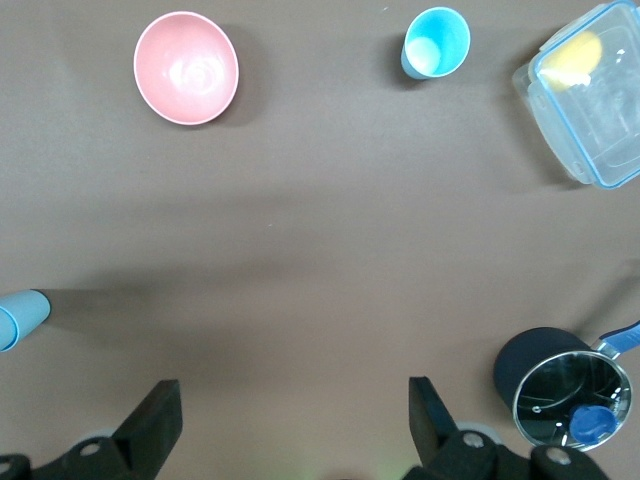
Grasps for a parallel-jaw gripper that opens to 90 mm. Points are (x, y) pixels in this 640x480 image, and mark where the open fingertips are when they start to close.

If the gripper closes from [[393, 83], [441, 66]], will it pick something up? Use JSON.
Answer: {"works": false, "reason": "blocked"}

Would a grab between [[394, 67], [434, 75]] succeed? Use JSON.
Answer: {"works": true}

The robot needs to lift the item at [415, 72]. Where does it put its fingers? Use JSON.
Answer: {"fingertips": [[405, 80], [418, 63]]}

